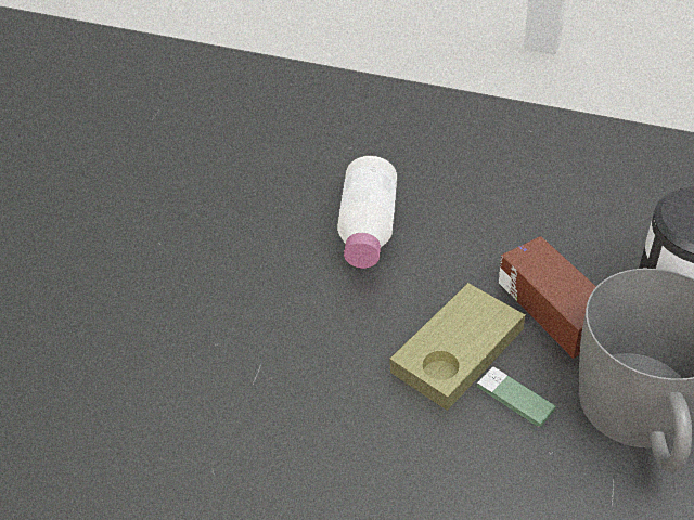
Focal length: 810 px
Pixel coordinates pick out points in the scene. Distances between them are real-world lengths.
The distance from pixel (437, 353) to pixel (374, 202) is 6 in.
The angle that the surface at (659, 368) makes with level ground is 1 degree.
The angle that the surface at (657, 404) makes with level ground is 87 degrees.
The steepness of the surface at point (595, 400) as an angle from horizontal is 84 degrees.
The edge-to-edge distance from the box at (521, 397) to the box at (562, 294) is 2 in.
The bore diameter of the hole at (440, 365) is 1 in.
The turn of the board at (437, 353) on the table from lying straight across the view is 48 degrees.
